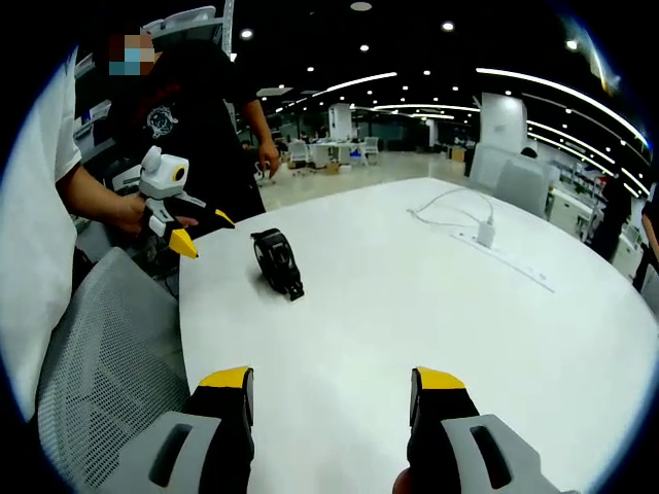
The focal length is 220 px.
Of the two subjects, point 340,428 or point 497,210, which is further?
point 497,210

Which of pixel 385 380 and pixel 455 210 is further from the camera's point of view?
pixel 455 210

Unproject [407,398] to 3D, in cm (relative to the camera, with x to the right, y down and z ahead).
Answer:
(7.4, 13.5, 17.6)

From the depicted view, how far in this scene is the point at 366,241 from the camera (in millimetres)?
427

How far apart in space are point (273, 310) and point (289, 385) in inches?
4.56

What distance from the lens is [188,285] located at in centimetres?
35.1

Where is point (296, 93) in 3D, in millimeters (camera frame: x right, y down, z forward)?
(-934, -4432, 4401)

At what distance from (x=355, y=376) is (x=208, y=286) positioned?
288mm

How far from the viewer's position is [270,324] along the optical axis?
0.268m

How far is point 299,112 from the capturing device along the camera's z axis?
4.747m

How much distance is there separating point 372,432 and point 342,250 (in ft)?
1.014

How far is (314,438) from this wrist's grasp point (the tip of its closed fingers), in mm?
102

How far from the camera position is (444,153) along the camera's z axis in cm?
466.9

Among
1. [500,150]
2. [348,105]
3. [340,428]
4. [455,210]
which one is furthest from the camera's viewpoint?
[348,105]

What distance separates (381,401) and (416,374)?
0.118 metres

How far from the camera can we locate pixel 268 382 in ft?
0.655

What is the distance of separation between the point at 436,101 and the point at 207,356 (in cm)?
635.7

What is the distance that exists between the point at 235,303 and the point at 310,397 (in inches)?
7.32

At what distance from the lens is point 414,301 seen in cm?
28.7

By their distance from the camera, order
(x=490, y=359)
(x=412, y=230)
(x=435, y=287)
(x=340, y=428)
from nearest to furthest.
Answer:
1. (x=340, y=428)
2. (x=490, y=359)
3. (x=435, y=287)
4. (x=412, y=230)

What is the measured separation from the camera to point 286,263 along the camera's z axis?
31.6 cm

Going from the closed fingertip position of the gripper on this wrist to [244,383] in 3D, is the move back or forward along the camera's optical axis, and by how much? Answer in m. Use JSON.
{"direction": "back", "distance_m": 0.045}

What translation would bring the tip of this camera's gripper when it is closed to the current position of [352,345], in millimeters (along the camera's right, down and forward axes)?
(20, 34, 112)

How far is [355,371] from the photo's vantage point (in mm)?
210

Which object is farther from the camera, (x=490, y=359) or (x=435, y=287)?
(x=435, y=287)

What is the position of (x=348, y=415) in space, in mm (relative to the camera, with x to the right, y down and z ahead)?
(16, 144, 168)

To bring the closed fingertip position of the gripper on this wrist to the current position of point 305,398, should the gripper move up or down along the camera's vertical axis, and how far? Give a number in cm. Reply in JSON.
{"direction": "down", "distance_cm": 7.4}
